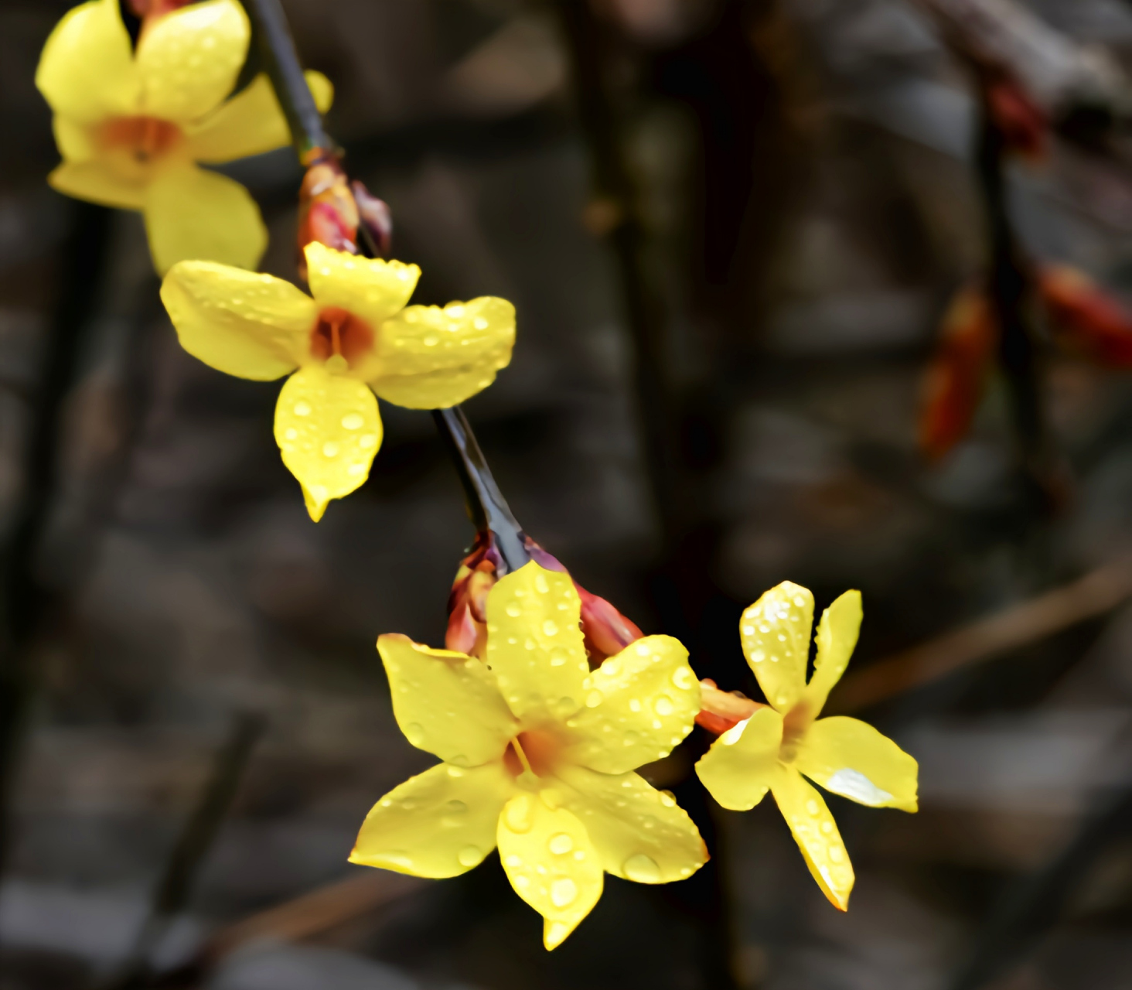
**What's the camera's distance to the yellow petal seen at (x=434, y=821)?**
approx. 3.5 inches

**From the camera, how far is the yellow flower seen at (x=537, y=757)?**
approx. 3.6 inches

**How much distance separates the camera from the surface at (x=850, y=745)?**
approx. 3.7 inches

**Estimate, in the real 3D scene, the distance from the yellow flower seen at (x=537, y=757) to the yellow petal seen at (x=434, y=821).**
approx. 0.3 inches

